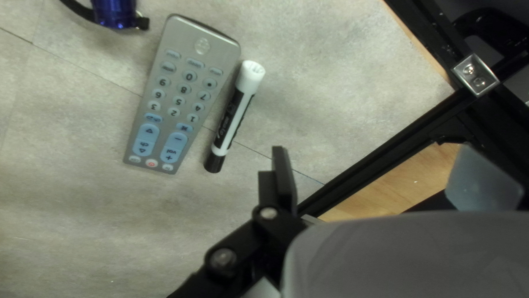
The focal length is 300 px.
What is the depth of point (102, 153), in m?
0.28
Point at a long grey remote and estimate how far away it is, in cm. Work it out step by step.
Position in the image: (197, 54)
Opposite edges: (145, 87), (210, 107)
Apparent size = √((210 - 145)² + (107 - 87)²) = 68 px
Physical size ≈ 4.7 cm
Distance = focal length · physical size / apparent size = 300 · 4.7 / 68 = 20.7 cm
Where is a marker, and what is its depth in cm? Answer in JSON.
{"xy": [252, 71], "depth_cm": 21.6}
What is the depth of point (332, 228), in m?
0.08
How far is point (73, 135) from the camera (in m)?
0.27
